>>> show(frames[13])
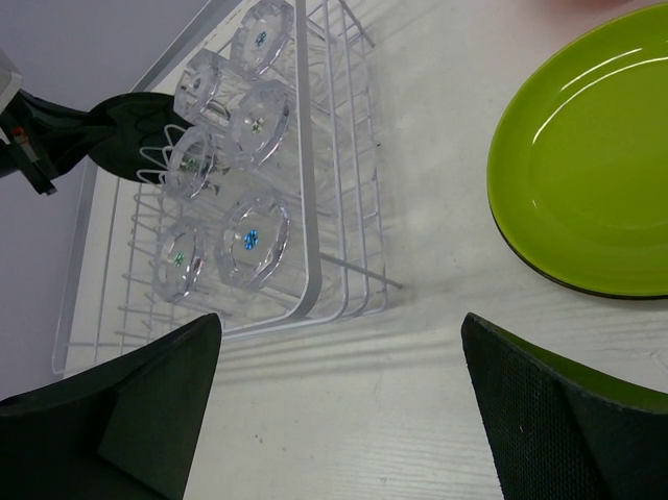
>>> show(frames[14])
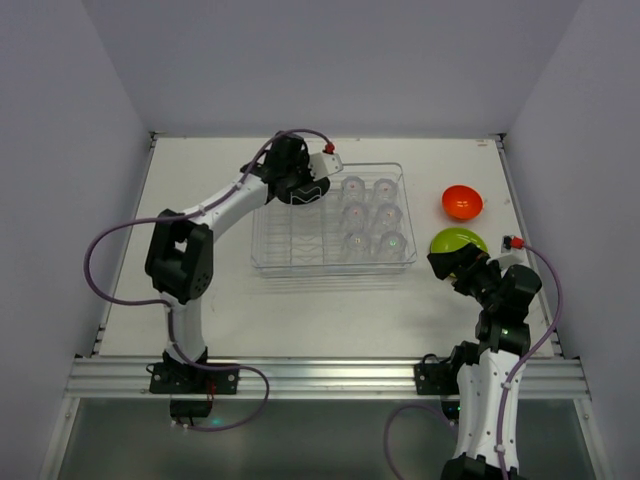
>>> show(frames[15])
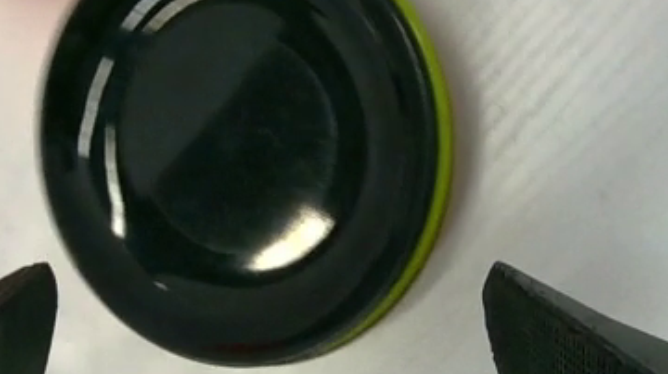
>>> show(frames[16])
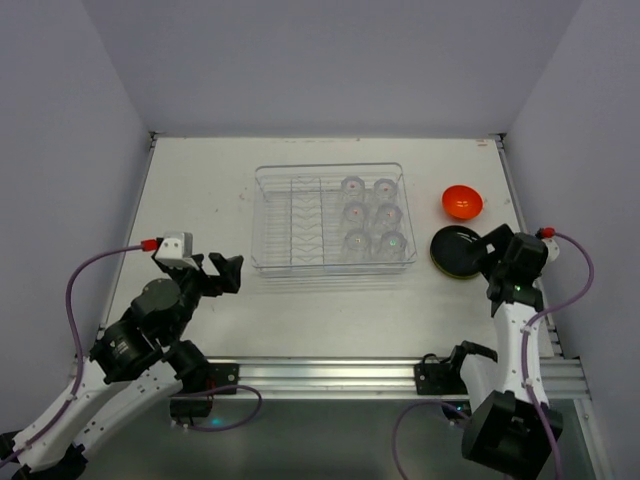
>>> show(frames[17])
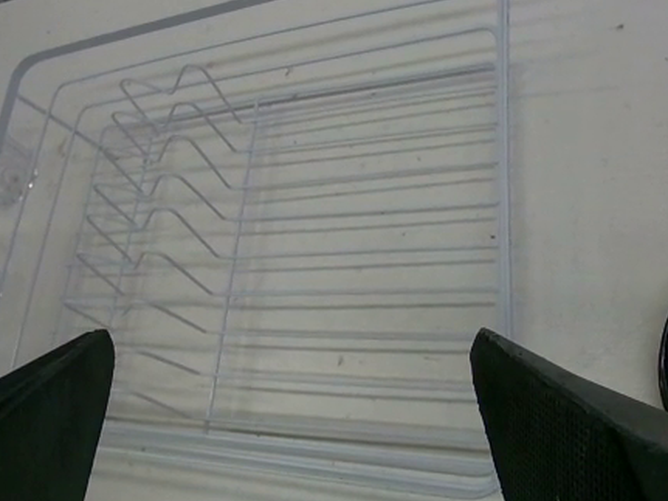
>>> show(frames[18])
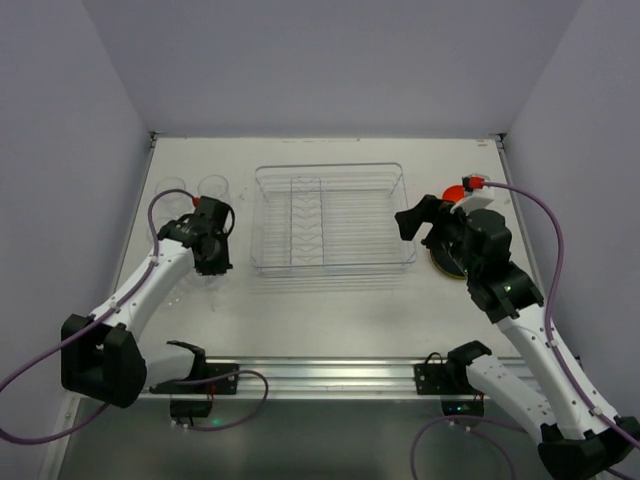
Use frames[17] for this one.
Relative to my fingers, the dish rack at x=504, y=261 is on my right.
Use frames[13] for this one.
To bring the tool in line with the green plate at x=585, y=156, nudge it right.
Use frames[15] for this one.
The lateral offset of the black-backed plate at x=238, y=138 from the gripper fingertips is 0.010 m left.
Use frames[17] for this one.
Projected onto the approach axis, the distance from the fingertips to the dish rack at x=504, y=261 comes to 0.163 m.
